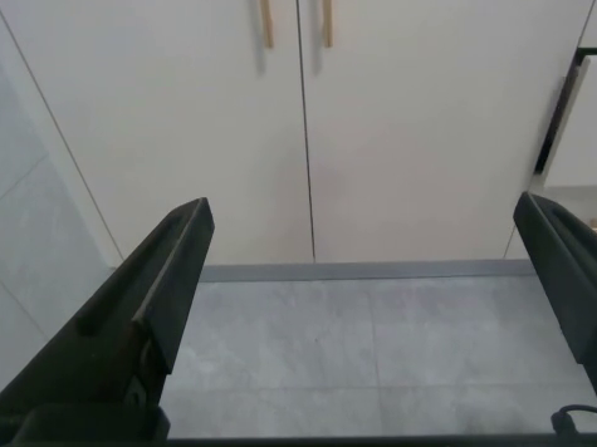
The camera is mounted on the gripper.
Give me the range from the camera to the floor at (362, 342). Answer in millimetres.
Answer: ~831 mm.
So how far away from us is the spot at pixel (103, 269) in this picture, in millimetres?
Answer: ~860 mm.
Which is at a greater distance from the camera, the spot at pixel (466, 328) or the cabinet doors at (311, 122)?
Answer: The spot at pixel (466, 328).
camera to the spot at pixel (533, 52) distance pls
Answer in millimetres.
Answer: ~556 mm.
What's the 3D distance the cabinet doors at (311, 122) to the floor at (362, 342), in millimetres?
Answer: ~461 mm.
